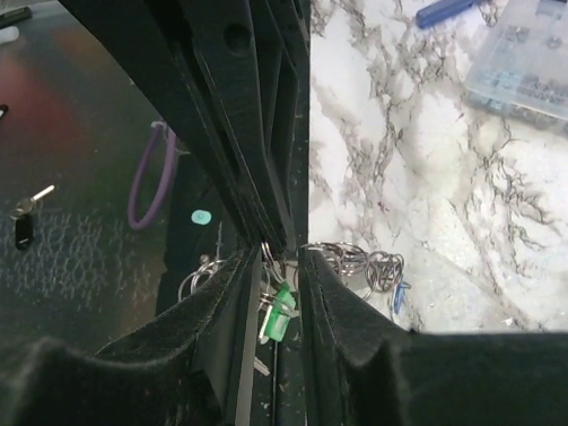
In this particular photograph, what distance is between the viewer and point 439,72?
1.637 ft

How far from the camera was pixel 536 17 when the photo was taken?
1.545 feet

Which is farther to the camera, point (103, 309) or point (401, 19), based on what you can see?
point (401, 19)

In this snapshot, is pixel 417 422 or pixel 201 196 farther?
pixel 201 196

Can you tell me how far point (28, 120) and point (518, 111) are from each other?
2.062ft

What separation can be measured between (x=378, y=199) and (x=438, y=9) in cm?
25.9

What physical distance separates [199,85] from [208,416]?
0.098m

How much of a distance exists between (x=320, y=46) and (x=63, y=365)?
570mm

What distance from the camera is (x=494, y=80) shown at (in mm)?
443

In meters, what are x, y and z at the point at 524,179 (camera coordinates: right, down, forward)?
(0.235, -0.033, 0.422)

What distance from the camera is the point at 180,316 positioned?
0.089m

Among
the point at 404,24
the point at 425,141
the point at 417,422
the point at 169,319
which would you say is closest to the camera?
the point at 417,422

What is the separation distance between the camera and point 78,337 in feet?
1.512

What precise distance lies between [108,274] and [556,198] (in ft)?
1.509

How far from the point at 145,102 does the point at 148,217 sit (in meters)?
0.177

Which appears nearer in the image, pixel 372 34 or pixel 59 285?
pixel 59 285

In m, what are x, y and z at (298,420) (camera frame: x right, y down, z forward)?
(0.013, 0.178, 0.383)

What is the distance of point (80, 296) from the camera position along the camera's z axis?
48.2 cm

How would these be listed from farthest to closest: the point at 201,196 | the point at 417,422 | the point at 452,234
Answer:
the point at 201,196
the point at 452,234
the point at 417,422

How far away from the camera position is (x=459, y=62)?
1.637 ft

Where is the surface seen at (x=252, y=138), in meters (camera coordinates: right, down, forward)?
(-0.010, -0.025, 0.146)

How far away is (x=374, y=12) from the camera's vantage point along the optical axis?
563mm

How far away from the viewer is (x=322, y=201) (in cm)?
46.5
